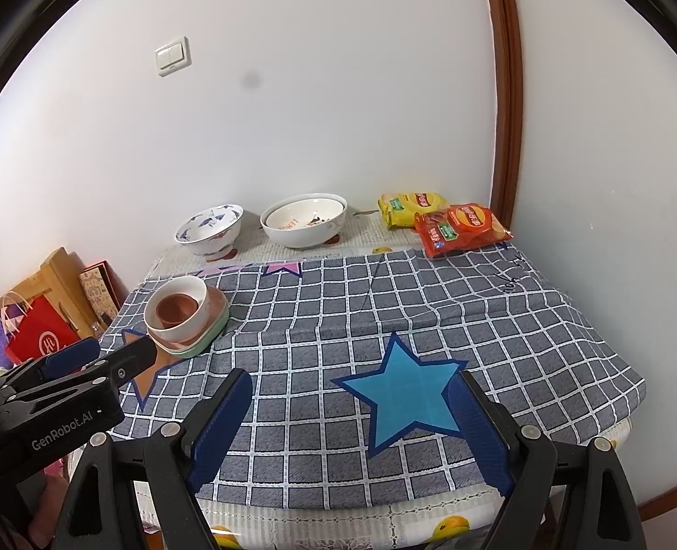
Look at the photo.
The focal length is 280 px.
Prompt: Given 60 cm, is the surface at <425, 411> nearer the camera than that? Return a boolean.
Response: true

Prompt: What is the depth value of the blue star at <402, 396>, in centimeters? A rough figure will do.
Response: approx. 31 cm

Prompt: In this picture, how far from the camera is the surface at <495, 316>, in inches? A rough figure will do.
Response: approx. 15 in

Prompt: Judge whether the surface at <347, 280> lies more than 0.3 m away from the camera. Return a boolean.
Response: true

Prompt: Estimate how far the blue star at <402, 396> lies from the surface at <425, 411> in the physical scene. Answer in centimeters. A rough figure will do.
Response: approx. 4 cm

